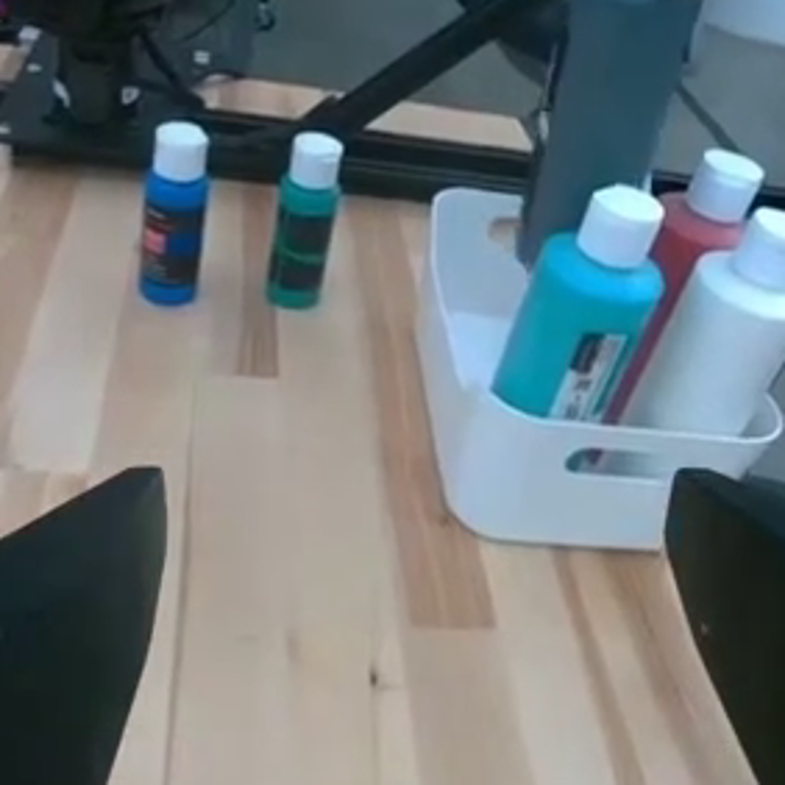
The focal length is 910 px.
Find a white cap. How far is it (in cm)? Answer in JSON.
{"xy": [622, 218], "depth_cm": 33.2}
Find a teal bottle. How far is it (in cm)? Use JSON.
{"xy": [591, 299], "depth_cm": 34.0}
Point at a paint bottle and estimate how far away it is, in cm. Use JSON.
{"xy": [307, 187], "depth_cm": 48.8}
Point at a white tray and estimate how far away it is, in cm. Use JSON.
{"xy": [524, 499], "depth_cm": 39.7}
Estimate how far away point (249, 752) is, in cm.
31.8
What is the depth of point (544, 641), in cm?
37.9
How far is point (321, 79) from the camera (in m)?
2.81
